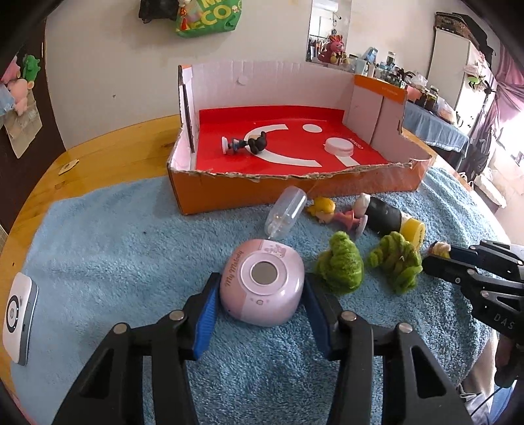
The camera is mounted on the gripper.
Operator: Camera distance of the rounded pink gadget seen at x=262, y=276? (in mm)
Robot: About 104 millimetres.
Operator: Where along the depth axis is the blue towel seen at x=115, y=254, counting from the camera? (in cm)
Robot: About 12.9 centimetres.
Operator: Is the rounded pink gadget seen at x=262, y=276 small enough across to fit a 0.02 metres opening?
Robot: Nope.
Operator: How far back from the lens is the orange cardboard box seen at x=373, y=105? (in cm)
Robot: About 24.0 centimetres.
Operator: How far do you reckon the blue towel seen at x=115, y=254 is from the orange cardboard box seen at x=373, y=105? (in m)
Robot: About 0.382 metres.
